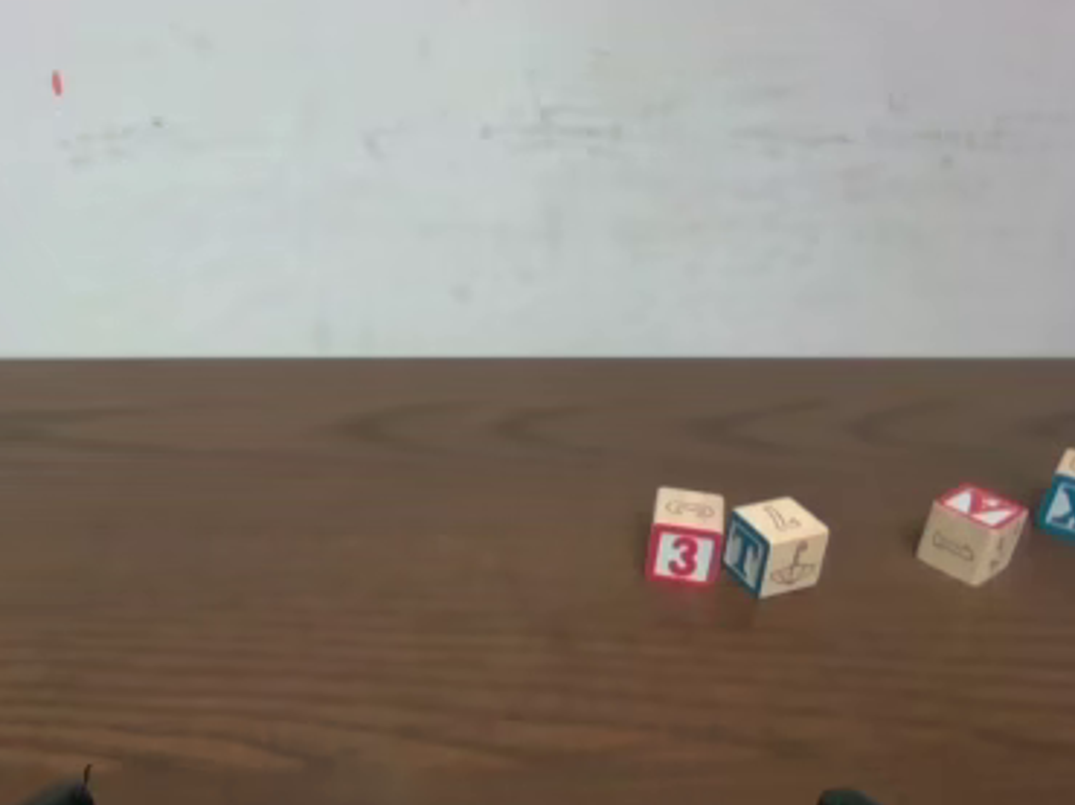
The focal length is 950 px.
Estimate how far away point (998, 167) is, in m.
0.545
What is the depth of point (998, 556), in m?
0.404
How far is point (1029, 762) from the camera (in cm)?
32.4
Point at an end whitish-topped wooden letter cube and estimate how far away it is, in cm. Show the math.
Position in the image: (690, 512)
Endpoints: (680, 582), (692, 493)
Apparent span = sqrt((692 - 680)^2 + (582 - 493)^2) = 90 px
Physical span: about 3.9 cm
Distance from the camera = focal length * physical span / apparent span = 950 * 3.9 / 90 = 41.2 cm
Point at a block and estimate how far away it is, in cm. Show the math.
Position in the image: (774, 530)
Endpoints: (727, 547), (826, 547)
Apparent span = 826 - 727 = 99 px
Physical span: about 4.0 cm
Distance from the camera = focal length * physical span / apparent span = 950 * 4.0 / 99 = 38.4 cm
